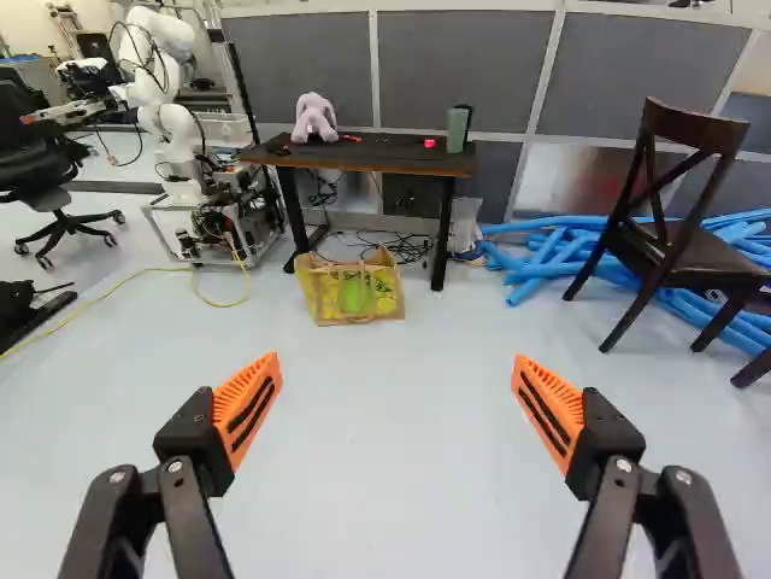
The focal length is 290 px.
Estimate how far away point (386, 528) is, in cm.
81.0
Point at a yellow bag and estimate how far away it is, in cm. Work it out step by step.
Location: (343, 292)
Opposite edges: (304, 290), (399, 281)
Apparent size = sqrt((399 - 304)^2 + (290 - 281)^2) = 95 px
Real size ≈ 45.8 cm
Depth = focal length * real size / apparent size = 290 * 45.8 / 95 = 139.8 cm
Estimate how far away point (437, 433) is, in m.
1.013
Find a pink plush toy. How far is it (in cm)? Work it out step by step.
Location: (315, 117)
Opposite edges: (313, 92), (314, 133)
Apparent size = sqrt((314 - 313)^2 + (133 - 92)^2) = 41 px
Real size ≈ 20.6 cm
Depth = focal length * real size / apparent size = 290 * 20.6 / 41 = 145.7 cm
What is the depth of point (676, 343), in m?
1.325
